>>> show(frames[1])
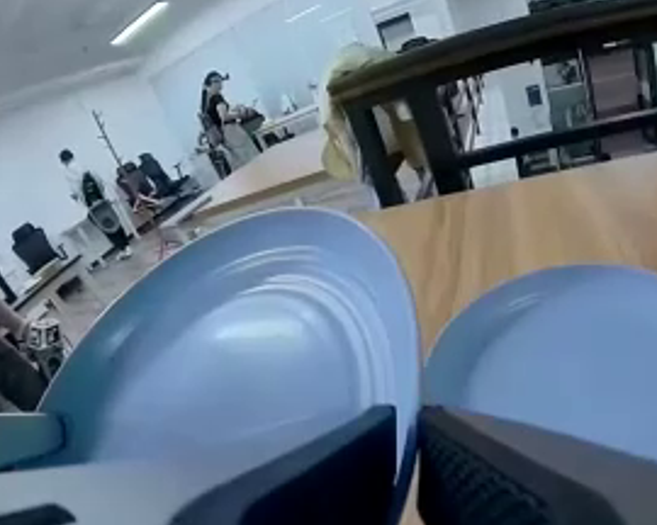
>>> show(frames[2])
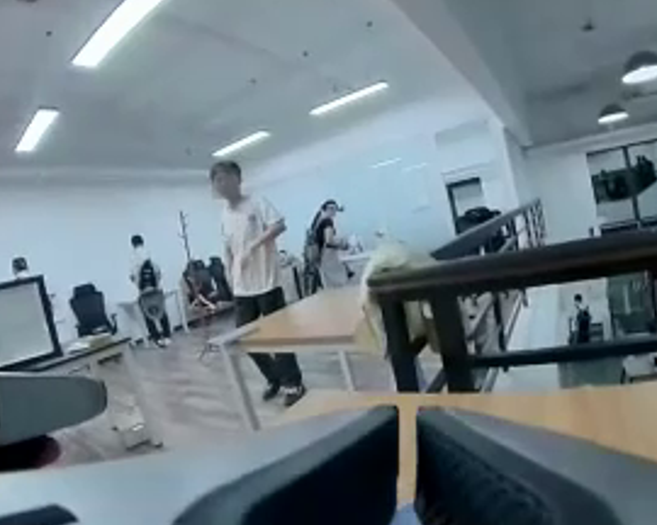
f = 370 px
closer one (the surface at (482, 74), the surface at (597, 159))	The surface at (482, 74).
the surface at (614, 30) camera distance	127.6 inches.
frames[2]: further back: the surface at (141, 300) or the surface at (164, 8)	The surface at (141, 300).
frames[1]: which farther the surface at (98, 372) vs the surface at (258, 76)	The surface at (258, 76).
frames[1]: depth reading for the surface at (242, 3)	181.0 inches.
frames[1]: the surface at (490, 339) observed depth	12.1 inches.
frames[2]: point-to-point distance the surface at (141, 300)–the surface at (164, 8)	156.1 inches.
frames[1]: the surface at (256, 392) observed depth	7.0 inches.
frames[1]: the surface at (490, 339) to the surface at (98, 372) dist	11.9 inches.
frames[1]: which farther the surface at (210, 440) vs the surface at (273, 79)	The surface at (273, 79).
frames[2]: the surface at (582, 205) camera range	205.3 inches.
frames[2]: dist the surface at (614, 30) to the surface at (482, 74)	116.3 inches.
